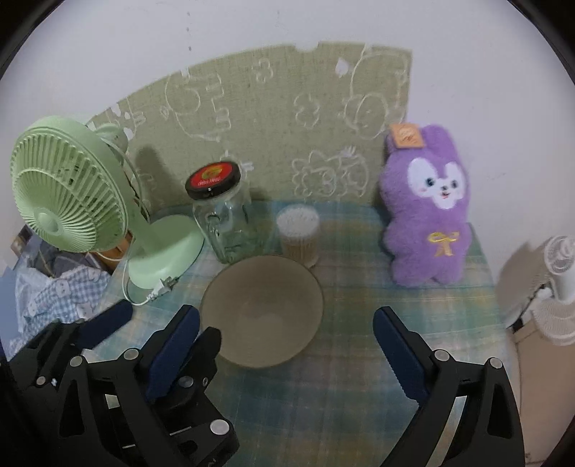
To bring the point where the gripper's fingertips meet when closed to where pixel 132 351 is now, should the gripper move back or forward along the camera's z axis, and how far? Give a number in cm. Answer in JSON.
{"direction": "back", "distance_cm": 6.6}

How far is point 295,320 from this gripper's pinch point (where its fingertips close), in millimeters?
95

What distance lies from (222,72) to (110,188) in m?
0.218

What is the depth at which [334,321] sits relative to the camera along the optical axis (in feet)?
0.838

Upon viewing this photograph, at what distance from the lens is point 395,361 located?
3.09 inches

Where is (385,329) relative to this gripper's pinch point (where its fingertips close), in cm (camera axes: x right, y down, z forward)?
(4.6, 0.3, -3.7)

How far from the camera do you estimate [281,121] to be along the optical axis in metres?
0.286

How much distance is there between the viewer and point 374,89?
0.734 feet

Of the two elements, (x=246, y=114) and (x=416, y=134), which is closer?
(x=416, y=134)

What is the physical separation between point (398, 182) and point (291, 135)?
0.168 meters

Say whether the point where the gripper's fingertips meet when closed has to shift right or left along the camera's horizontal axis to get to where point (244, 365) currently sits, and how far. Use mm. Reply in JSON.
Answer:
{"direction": "left", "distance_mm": 37}

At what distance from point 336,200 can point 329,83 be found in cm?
20.2

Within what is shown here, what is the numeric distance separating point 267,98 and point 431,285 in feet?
1.146

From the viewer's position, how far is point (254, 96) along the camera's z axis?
0.852 ft

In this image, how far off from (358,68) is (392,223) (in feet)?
0.704

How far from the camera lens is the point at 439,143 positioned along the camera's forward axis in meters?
0.220

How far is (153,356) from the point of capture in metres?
0.063

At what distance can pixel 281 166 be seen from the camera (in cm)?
34.6

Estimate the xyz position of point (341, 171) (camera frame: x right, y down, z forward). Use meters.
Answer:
(0.089, -0.120, 0.335)

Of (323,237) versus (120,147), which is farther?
(323,237)

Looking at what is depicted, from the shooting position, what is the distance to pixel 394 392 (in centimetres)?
18.4

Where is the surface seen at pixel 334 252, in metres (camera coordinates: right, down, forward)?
(0.071, 0.009, 0.325)

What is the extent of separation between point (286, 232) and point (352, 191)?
0.533ft

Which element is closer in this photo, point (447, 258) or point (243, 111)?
point (447, 258)

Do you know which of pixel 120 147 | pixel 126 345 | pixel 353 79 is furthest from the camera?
pixel 126 345

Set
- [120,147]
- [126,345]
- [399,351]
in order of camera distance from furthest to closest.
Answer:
[126,345], [120,147], [399,351]

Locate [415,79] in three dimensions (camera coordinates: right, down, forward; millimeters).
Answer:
(173, -222, 192)
